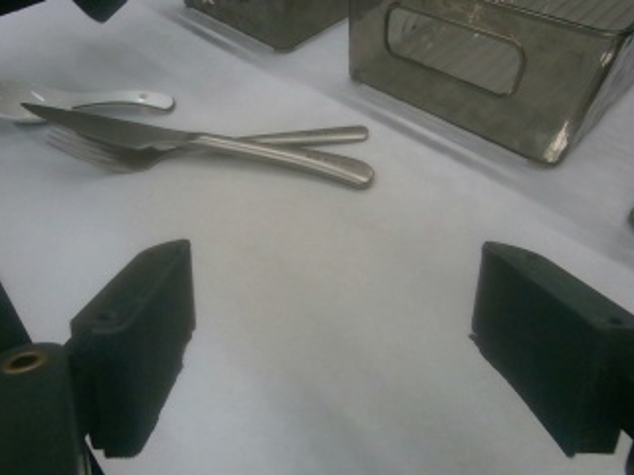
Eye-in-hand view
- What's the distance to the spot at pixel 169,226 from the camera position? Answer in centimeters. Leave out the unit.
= 23
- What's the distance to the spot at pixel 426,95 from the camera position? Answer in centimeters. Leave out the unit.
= 27
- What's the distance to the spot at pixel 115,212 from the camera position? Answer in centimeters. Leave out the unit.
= 24
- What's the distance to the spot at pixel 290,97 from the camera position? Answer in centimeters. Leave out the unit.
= 30
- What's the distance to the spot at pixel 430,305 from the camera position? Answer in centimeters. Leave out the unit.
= 20
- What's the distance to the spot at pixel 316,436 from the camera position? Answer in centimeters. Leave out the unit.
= 16
